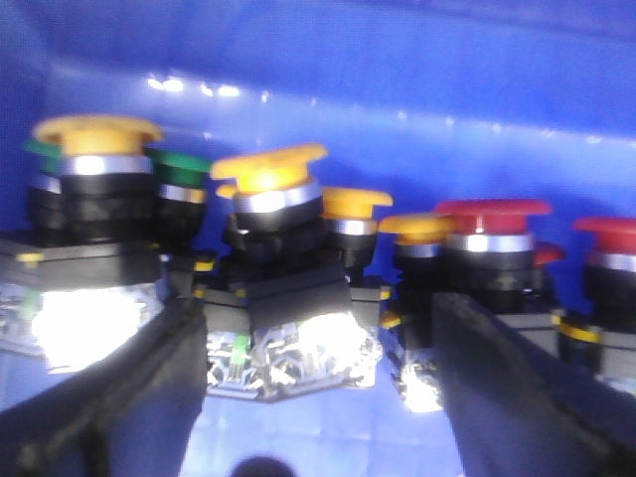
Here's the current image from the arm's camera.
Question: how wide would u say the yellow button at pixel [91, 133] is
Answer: 1.2 cm.

